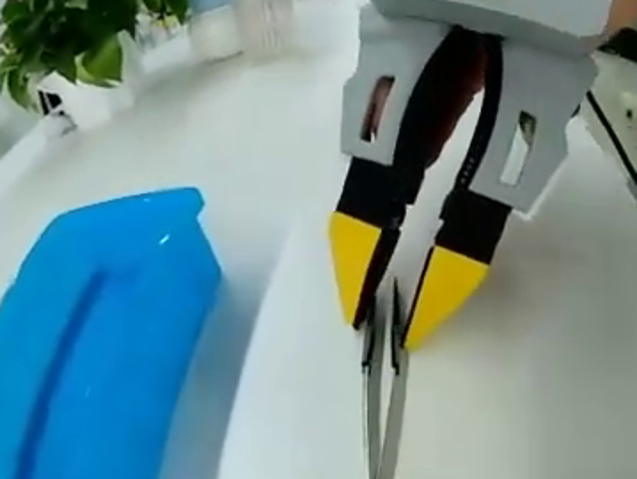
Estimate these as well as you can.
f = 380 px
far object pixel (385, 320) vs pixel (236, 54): Pixel (236, 54)
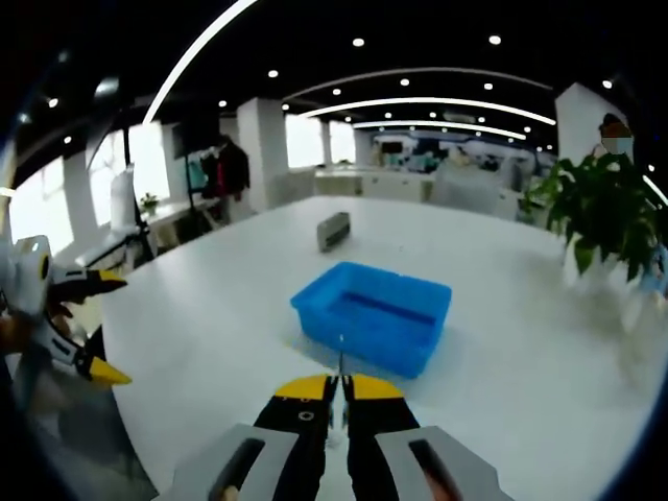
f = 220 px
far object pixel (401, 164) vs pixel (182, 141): Pixel (401, 164)
